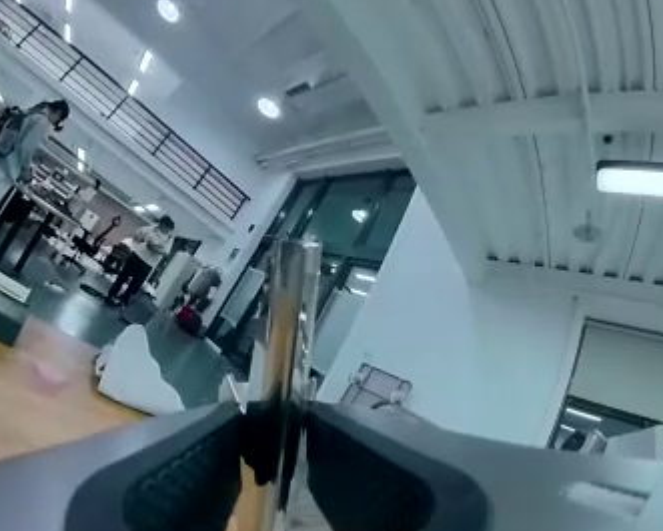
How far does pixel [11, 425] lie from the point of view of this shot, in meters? It's about 0.298 m away.
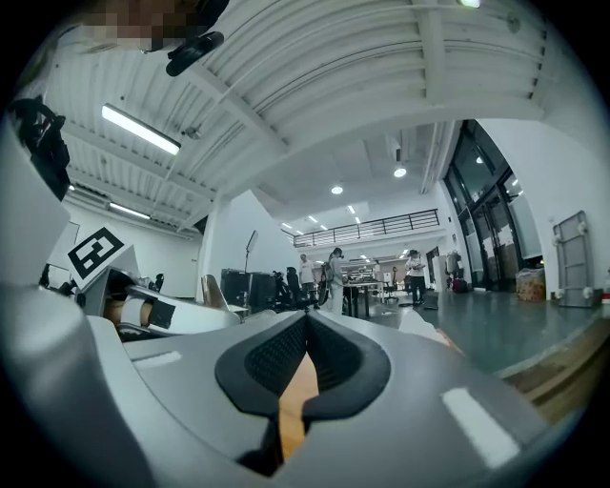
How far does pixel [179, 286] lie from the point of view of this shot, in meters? It's about 3.733 m away.
